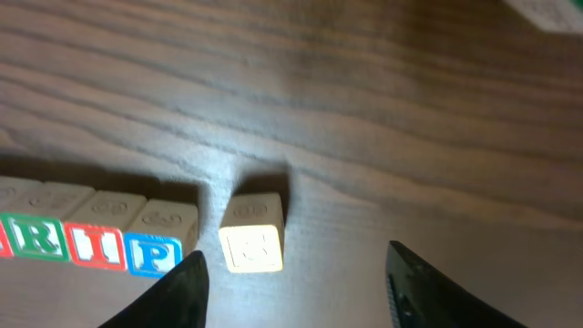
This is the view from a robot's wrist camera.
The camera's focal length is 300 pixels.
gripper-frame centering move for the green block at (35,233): Left by 13.2 centimeters, then down by 2.6 centimeters.
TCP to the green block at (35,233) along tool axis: 5.0 centimeters.
